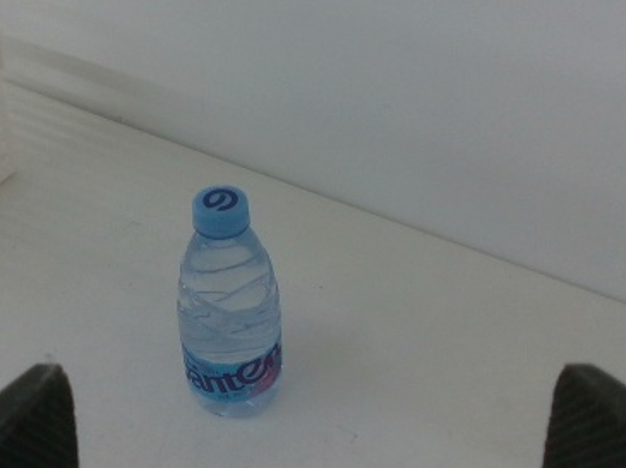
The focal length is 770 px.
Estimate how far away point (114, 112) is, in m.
0.800
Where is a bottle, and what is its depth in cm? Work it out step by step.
Location: (228, 299)
Edge pixels: (179, 301), (278, 301)
Size in the image = 278 - 179 = 99 px
Physical size ~ 6.0 cm
Depth = focal length * physical size / size in the image = 770 * 6.0 / 99 = 46.7 cm
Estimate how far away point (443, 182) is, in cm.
63.0
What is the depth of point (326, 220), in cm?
67.7
